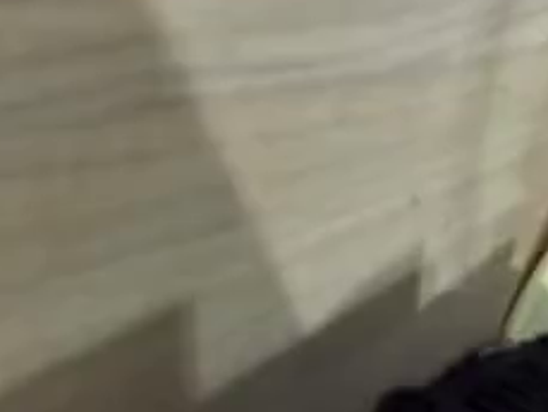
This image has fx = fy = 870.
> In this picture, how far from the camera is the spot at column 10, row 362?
7.9 cm
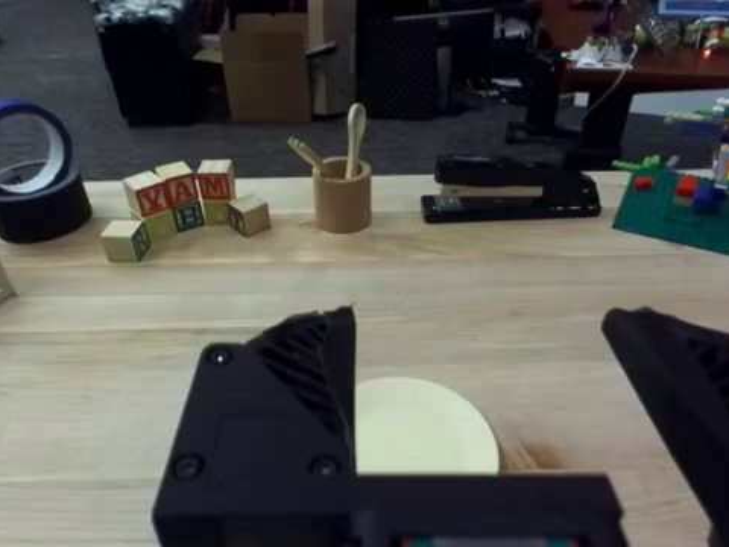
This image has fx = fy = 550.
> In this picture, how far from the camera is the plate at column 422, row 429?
35.9 cm
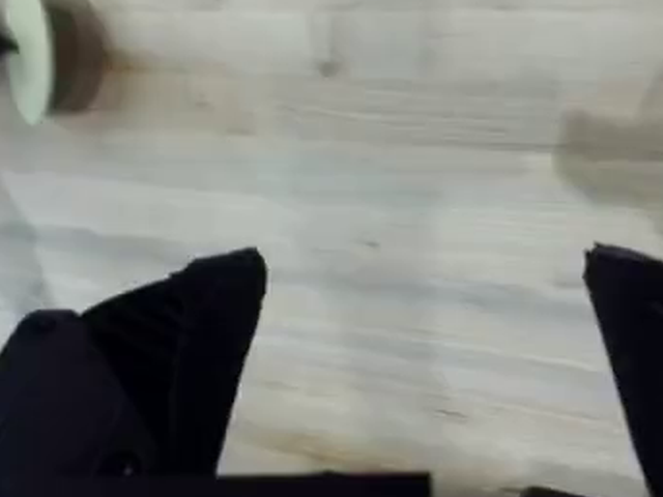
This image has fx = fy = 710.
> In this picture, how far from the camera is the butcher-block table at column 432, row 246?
50.1 cm
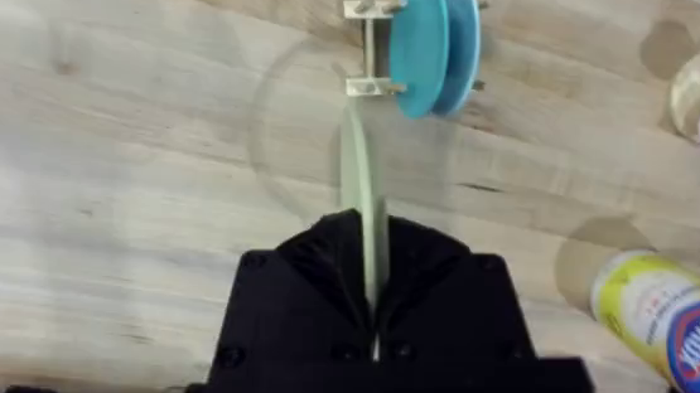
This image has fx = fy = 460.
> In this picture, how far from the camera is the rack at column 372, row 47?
42.7 cm
